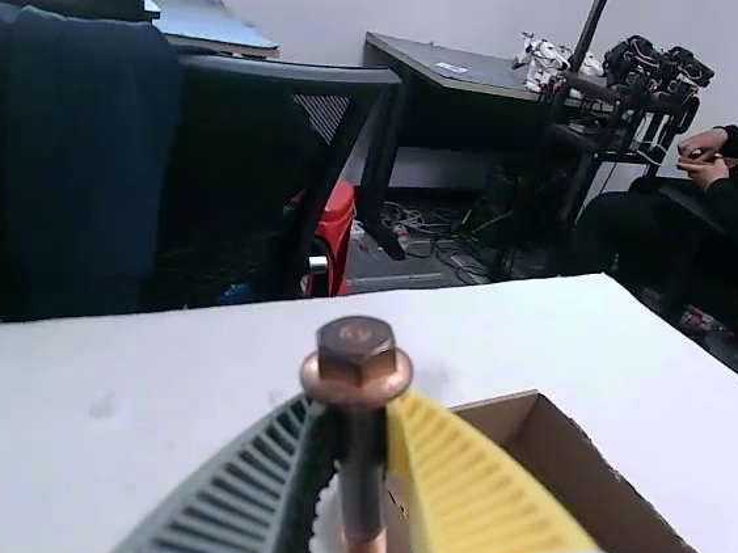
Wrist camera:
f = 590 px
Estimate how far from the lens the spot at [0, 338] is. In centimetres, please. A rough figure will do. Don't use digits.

Forty-six centimetres.

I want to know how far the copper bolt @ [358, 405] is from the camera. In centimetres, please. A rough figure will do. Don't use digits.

Eleven centimetres.

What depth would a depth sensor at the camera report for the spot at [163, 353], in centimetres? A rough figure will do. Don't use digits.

Forty-six centimetres.

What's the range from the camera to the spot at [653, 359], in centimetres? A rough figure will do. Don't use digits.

Sixty-four centimetres.

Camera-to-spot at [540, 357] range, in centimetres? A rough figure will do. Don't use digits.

Fifty-nine centimetres.

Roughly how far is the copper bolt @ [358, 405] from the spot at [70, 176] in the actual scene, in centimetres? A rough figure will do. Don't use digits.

Forty-one centimetres.

